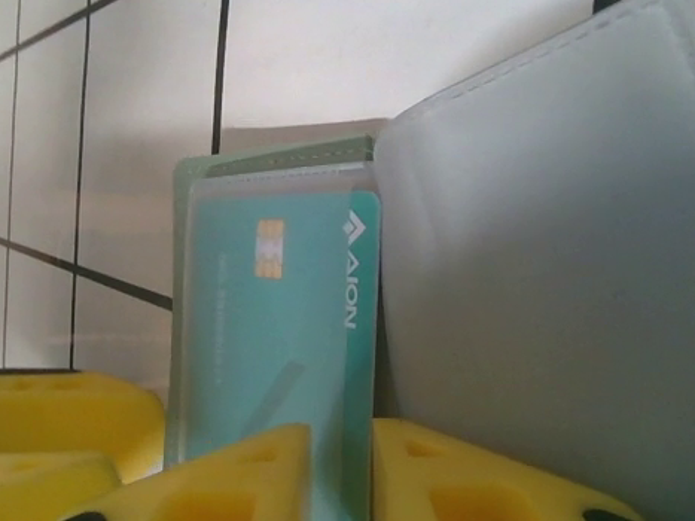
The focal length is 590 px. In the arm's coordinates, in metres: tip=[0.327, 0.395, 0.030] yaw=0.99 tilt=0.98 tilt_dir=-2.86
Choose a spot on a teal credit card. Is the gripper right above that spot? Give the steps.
Teal credit card: pixel (282, 267)
Spot straight below the gripper: (414, 434)
Gap right in the picture ≈ -0.026 m
Gap up in the picture ≈ 0.030 m
Picture right, in the arm's axes = (cos(yaw), sin(yaw)) = (cos(0.99), sin(0.99)) = (0.549, 0.836)
Picture up, in the arm's axes = (-sin(yaw), cos(yaw)) = (-0.836, 0.549)
Move = gap right × picture right + gap up × picture up = -0.026 × (0.549, 0.836) + 0.030 × (-0.836, 0.549) = (-0.039, -0.005) m
New position = tip + move = (0.327, 0.395) + (-0.039, -0.005) = (0.288, 0.390) m
Length of the move = √((-0.039)² + (-0.005)²) = 0.039 m
Lined up (within 0.02 m)? 0.039 ≥ 0.02, so no
